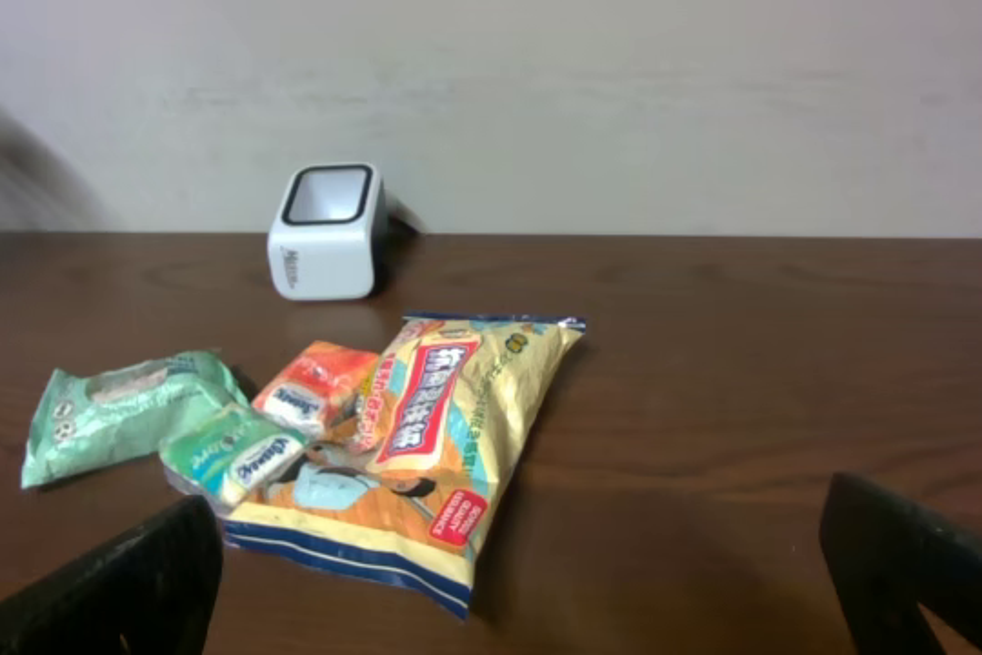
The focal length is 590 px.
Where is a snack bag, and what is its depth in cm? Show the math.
Position in the image: (106, 415)
Opposite edges: (30, 432), (231, 376)
Apparent size = √((231 − 30)² + (432 − 376)²) = 209 px
Real size ≈ 11.8 cm
Distance = focal length × real size / apparent size = 590 × 11.8 / 209 = 33.3 cm
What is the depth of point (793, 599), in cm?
25.9
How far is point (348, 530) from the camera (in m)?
0.269
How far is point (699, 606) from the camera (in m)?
0.259
